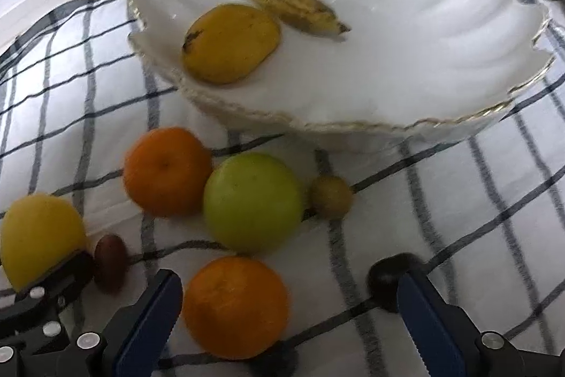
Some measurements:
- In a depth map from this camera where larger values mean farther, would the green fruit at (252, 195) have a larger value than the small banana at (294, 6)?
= no
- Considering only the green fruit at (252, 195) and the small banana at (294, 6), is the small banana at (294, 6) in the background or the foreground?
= the background
